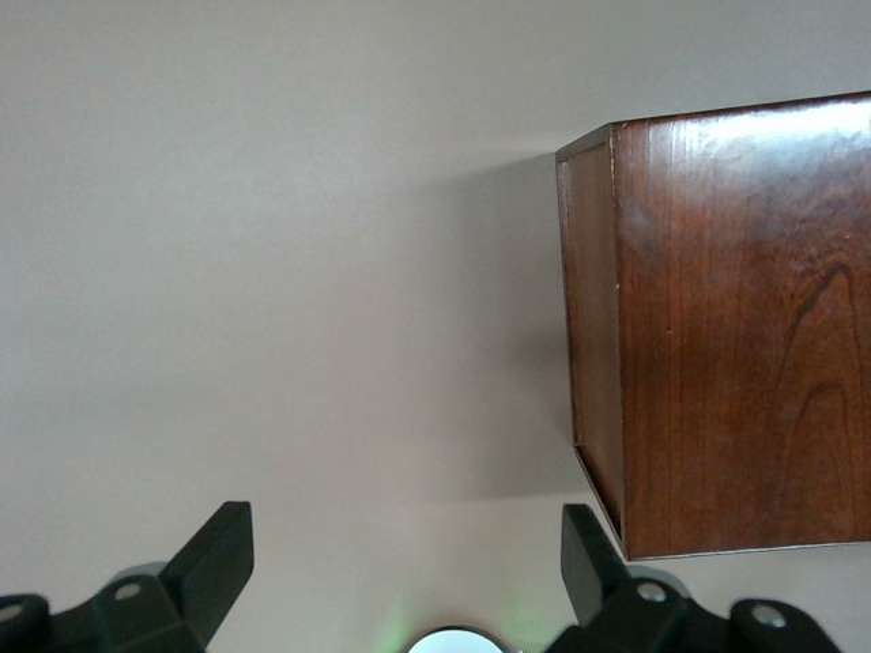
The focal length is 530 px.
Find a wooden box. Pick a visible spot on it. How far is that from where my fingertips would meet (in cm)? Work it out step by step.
Where the fingertips would meet: at (406, 531), depth ≈ 16.4 cm
Wooden box: at (717, 225), depth ≈ 37.0 cm
Ahead = object depth − fingertip depth = 37.0 − 16.4 = 20.6 cm
Right of the fingertips ≈ 20.7 cm
Down from the fingertips ≈ -13.8 cm
Total distance = √(ahead² + right² + down²) = √(20.6² + 20.7² + (-13.8)²) = 32.3 cm
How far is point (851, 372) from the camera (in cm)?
38.9
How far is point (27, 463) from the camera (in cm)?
67.2
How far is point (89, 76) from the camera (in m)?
0.563
